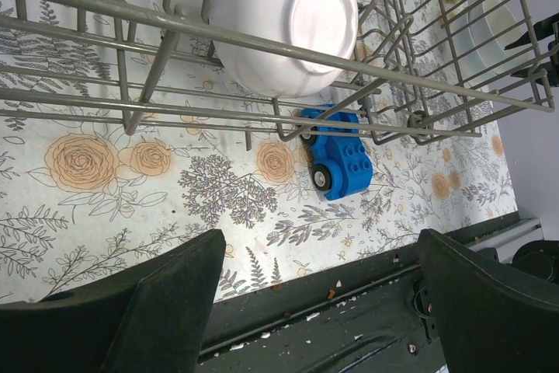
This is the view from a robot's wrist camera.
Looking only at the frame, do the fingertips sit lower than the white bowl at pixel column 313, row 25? yes
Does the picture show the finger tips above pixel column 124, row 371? yes
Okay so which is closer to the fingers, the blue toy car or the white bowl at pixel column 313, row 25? the white bowl
